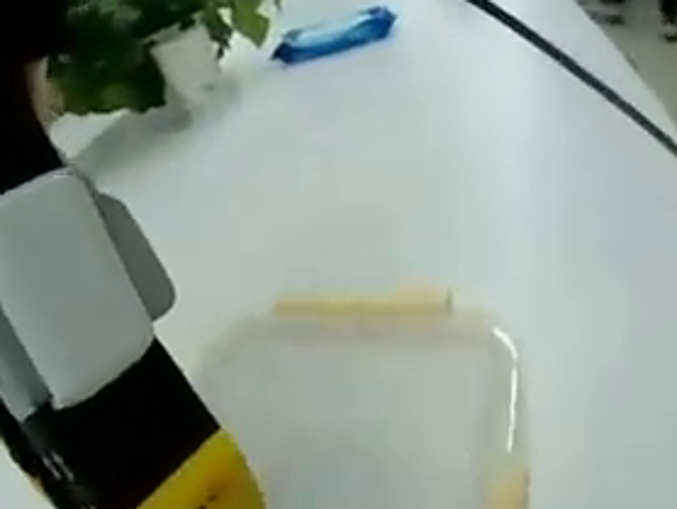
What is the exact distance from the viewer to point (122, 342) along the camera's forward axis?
6.6cm

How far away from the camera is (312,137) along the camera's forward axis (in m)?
0.470

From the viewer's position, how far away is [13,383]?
0.061 metres

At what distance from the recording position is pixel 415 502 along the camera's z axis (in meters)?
0.181

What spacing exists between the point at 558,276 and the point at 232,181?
297mm

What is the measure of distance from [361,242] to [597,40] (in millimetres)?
406

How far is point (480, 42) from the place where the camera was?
56.1 centimetres

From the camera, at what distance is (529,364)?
0.215m

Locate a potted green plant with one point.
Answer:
(159,20)

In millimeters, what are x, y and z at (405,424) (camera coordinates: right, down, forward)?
(29, 72, 211)

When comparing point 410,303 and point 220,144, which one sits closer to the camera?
point 410,303

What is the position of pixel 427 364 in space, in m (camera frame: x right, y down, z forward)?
(0.041, 0.050, 0.233)

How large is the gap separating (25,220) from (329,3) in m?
1.114

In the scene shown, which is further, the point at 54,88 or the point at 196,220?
the point at 54,88

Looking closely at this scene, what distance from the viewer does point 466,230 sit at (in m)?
0.300

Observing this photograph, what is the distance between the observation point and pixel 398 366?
236 mm

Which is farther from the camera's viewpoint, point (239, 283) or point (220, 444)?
point (239, 283)

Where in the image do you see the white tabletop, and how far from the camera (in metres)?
[561,213], 0.286 metres

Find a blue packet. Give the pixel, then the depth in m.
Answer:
(337,35), 0.671 m

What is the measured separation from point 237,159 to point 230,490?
1.425 feet
